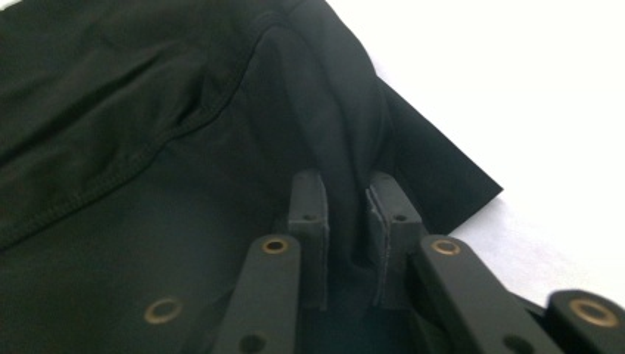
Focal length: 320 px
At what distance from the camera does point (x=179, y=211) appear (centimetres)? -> About 13.4 cm from the camera.
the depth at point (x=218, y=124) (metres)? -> About 0.158 m from the camera.
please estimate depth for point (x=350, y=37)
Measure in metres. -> Roughly 0.141 m from the viewpoint.
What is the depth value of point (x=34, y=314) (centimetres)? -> About 11.1 cm from the camera.
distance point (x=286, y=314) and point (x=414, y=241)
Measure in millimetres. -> Somewhere around 38 mm.
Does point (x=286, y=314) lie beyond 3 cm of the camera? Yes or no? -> Yes.
